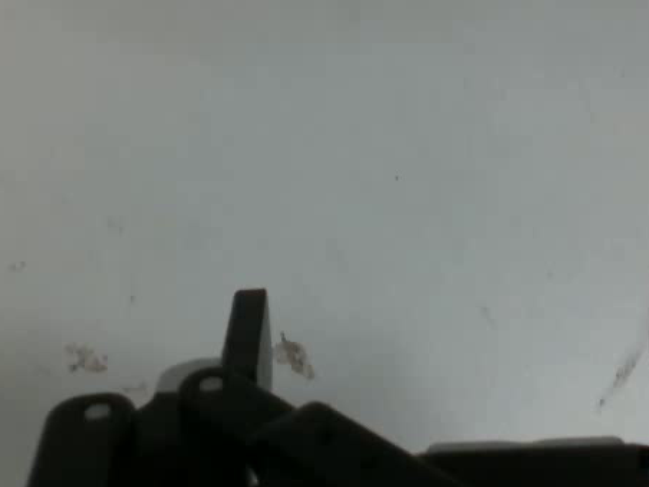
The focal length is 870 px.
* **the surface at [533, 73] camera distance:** 35.3 centimetres
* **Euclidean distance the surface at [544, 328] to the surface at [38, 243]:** 19.5 centimetres
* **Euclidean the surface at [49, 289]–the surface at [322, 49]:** 14.3 centimetres
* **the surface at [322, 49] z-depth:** 35.2 centimetres
